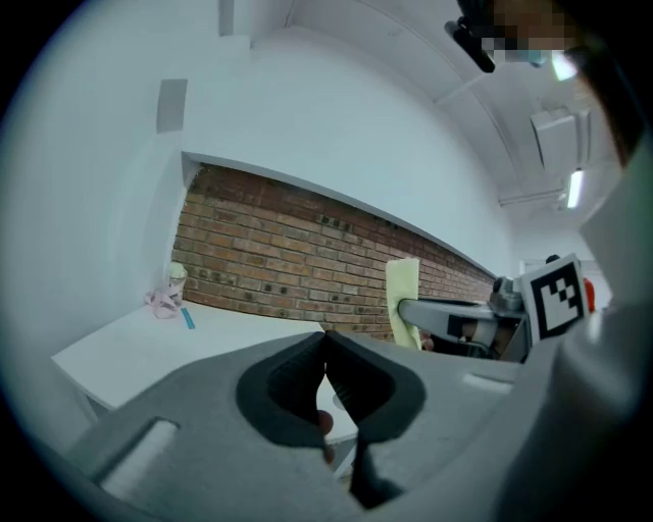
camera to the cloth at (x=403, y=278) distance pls 185 mm.
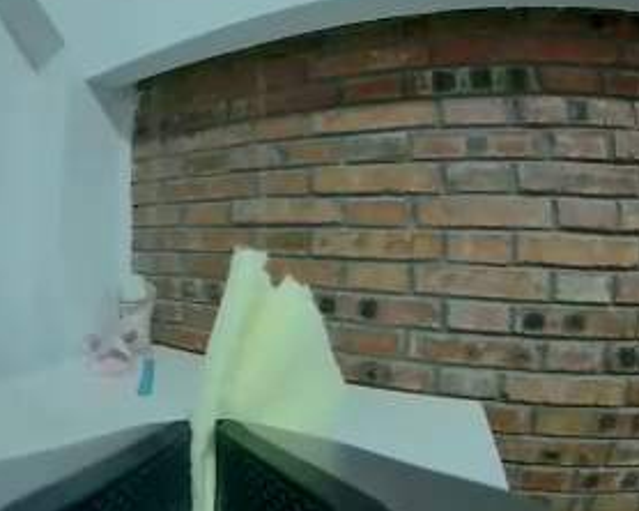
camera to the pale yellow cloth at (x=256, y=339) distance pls 116 mm.
